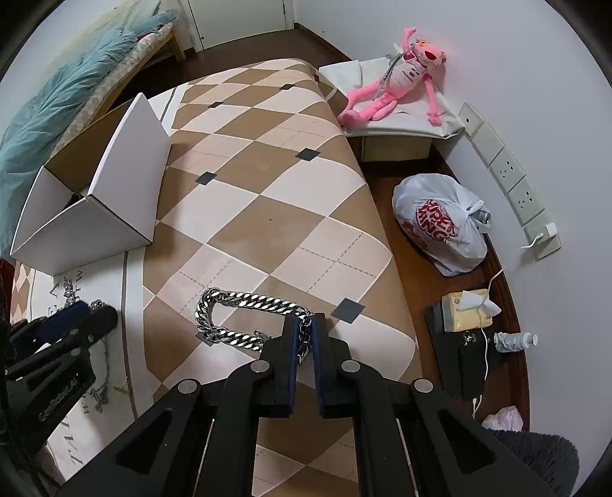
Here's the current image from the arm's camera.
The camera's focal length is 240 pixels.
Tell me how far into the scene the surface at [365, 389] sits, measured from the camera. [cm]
Around 6.6 centimeters
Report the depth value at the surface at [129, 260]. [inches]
Around 5.9 inches
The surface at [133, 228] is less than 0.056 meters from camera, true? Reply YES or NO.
NO
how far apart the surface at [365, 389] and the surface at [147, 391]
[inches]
Around 5.7 inches
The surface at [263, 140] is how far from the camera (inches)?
Around 7.1 inches
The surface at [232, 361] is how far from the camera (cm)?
Around 12.4 centimeters
